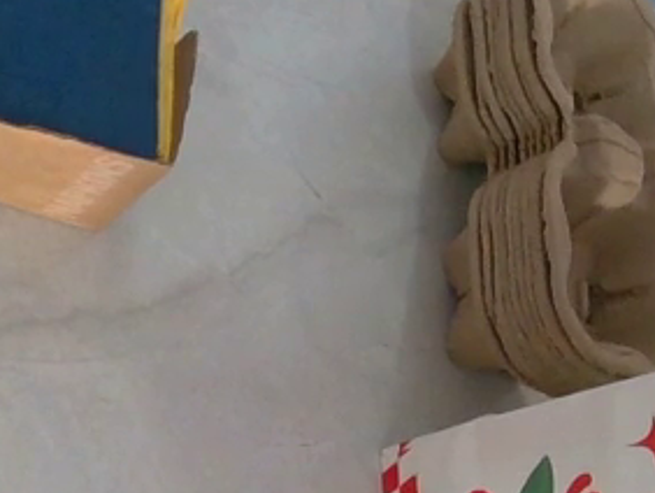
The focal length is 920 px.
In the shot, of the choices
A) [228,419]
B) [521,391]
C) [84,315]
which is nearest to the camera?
[84,315]

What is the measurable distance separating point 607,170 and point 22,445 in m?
0.271

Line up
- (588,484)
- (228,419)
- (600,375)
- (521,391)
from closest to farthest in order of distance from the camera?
(588,484)
(228,419)
(600,375)
(521,391)

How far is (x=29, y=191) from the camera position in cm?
30.6

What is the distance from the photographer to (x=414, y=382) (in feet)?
1.347

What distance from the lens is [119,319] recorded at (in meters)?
0.328

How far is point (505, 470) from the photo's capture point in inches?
12.85

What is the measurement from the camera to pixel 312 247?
40.1 centimetres

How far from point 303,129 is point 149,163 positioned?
14.0 cm

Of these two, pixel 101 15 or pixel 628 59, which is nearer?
pixel 101 15

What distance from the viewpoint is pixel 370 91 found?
0.461 m

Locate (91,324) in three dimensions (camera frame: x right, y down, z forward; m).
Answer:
(-0.084, 0.028, 0.321)

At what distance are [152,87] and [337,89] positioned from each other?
0.471 feet

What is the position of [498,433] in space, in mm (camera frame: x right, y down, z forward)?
(63, 69, 333)

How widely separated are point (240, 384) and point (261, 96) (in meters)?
0.135

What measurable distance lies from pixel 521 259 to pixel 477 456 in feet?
0.279

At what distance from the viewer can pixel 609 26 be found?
0.477 m

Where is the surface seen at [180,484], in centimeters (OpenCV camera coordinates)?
(-5.3, 8.5, 31.9)

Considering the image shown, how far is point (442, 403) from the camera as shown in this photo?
1.368ft

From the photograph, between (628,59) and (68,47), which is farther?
(628,59)

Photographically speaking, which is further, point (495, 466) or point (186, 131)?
point (186, 131)

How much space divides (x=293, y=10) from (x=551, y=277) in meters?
0.181

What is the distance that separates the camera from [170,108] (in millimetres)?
316
